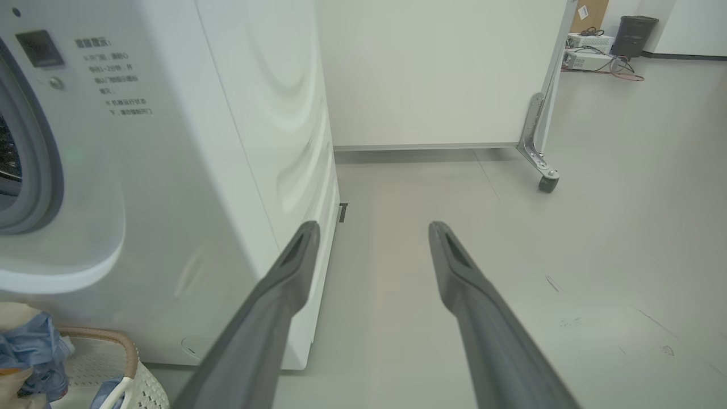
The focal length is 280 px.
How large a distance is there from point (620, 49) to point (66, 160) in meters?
3.289

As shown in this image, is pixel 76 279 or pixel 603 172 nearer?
pixel 76 279

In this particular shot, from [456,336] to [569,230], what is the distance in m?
0.409

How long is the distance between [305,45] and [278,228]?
31.5cm

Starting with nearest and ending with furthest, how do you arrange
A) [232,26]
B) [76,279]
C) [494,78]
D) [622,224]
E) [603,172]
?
1. [232,26]
2. [76,279]
3. [622,224]
4. [494,78]
5. [603,172]

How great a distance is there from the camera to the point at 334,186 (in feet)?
2.255

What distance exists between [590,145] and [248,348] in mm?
1259

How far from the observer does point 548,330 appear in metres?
0.463

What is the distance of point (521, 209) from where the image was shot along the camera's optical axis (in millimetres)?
713

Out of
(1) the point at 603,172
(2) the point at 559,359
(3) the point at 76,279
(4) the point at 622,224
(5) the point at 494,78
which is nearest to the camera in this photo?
(3) the point at 76,279

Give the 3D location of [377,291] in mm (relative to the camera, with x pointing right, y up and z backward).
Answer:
(29, -136, -547)

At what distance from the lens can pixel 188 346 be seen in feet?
1.209

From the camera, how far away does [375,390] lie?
0.411 meters

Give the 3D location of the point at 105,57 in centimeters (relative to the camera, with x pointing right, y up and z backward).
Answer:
(-14.4, 9.2, -14.8)

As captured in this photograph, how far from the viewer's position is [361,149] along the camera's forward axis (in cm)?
87.1

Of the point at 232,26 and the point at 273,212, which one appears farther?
the point at 273,212

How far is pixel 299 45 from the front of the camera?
404 millimetres

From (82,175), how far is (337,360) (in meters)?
0.397

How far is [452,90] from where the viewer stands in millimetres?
752

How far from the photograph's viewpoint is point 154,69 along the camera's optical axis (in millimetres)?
153

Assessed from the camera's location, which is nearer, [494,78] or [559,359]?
[559,359]

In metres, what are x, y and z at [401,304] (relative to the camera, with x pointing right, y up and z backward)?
(0.072, -0.153, -0.521)

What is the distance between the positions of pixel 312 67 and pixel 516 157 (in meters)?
0.747
